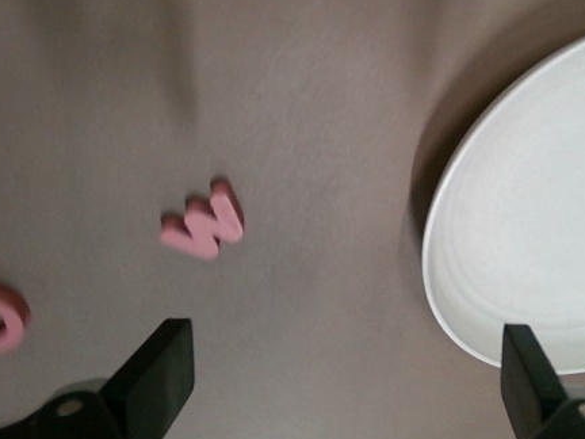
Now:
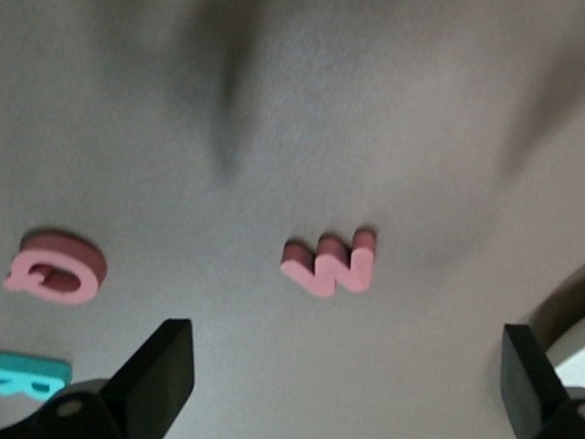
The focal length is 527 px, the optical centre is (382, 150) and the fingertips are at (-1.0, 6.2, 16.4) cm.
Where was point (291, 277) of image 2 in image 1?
[175, 246]
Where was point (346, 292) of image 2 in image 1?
[226, 245]
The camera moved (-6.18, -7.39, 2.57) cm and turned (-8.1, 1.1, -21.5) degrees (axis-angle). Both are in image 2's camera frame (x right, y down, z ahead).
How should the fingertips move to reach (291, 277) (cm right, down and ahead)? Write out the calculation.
Match in image 1: (175, 246)
Lens distortion: small
Corrected for the turn = (175, 246) rotated by (8.1, -1.1, 21.5) degrees = (157, 88)
Shift in y = 88 − 277 = -189 px
Pixels from centre = 88 − 150 = -62 px
Depth = (focal length × move down − pixels from centre × move ahead) ÷ shift = (527 × (-7.39) − (-62) × 2.57) ÷ (-189) = (-3894.53 − (-159.34)) ÷ (-189) = -3735.19 ÷ (-189) = 19.8 cm
Right of the camera = (x − centre x) × depth ÷ focal length = (291 − 382) × 19.8 ÷ 527 = -3.4 cm
Down from the camera = (y − centre y) × depth ÷ focal length = (277 − 150) × 19.8 ÷ 527 = 4.8 cm
From the fingertips = (right, down, depth) − fingertips = (-3.4, 4.8, 19.8) − (-1.0, 6.2, 16.4) = (-2.4, -1.4, 3.4) cm
Between the fingers? no
